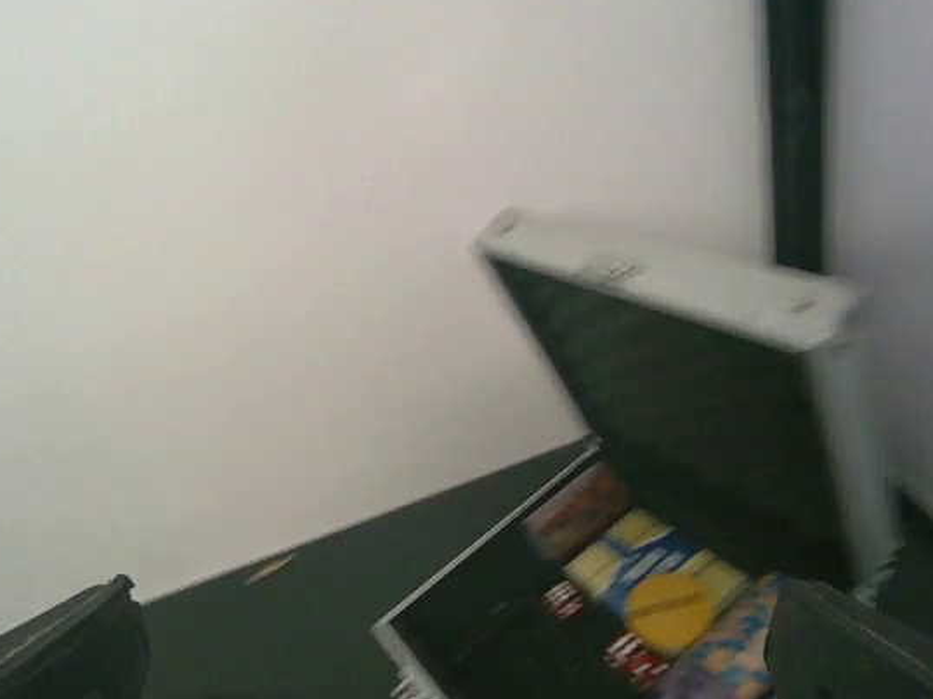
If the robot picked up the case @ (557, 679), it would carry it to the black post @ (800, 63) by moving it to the right in the frame.
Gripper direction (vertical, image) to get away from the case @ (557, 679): up.
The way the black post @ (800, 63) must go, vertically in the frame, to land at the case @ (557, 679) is down.
